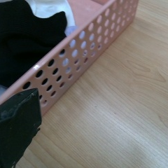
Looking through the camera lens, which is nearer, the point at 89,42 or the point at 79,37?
the point at 79,37

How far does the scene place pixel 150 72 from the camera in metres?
0.207

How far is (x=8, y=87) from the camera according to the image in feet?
0.679

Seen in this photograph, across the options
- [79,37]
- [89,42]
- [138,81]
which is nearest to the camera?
[79,37]

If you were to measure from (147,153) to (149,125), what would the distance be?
32mm

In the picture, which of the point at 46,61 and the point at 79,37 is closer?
the point at 46,61

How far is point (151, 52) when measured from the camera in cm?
22.2

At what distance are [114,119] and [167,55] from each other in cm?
12.7

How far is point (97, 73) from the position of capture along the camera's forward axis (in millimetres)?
217

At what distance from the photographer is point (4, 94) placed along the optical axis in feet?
0.396

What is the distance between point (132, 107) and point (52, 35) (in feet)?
0.508

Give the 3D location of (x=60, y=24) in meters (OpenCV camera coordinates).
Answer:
(-0.038, -0.097, 0.255)

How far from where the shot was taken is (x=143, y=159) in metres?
0.159

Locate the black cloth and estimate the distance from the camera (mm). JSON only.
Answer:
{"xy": [19, 38], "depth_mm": 197}

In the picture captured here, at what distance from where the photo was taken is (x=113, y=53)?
0.230 meters

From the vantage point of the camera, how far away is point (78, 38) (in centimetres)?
15.9

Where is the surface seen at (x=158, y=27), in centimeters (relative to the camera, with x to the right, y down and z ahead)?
(12.7, -9.7, 24.5)

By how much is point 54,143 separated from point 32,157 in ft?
0.090
